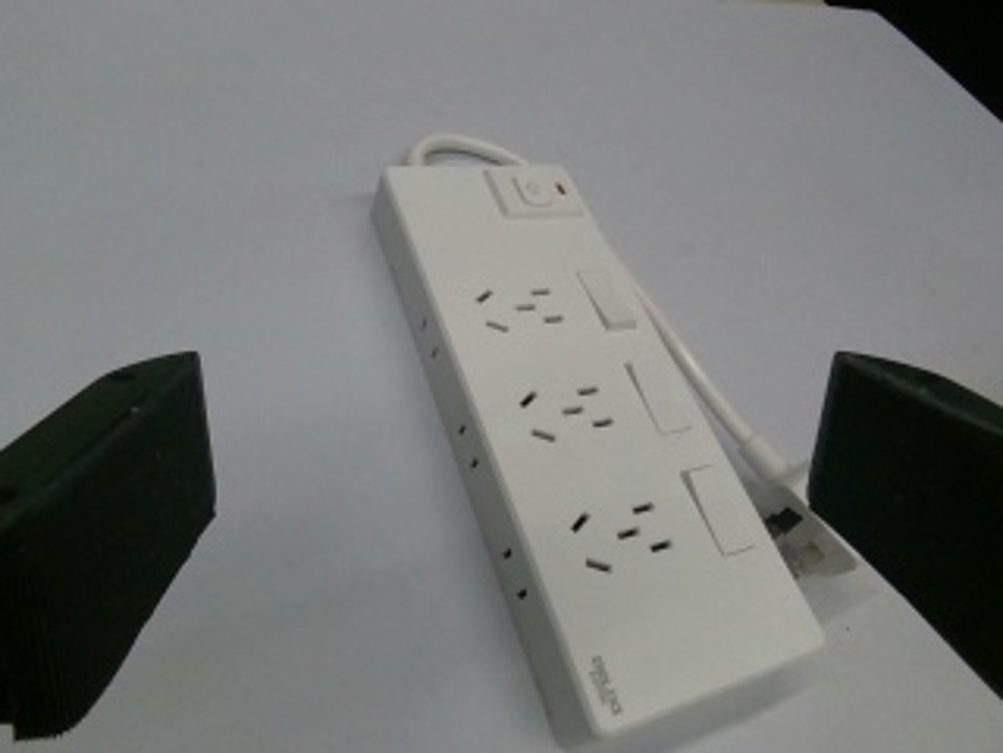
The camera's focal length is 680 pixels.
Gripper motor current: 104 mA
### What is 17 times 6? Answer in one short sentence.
17 times 6 is 102.

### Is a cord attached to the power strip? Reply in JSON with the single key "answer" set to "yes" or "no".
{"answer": "yes"}

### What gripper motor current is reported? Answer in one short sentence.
The gripper motor current is 104 mA.

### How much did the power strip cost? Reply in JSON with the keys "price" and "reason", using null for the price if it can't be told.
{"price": null, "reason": "The photo doesn't show what the power strip cost."}

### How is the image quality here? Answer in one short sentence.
The image is a little soft and dim, but the main object is easy to make out.

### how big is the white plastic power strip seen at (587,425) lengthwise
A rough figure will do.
around 21 cm

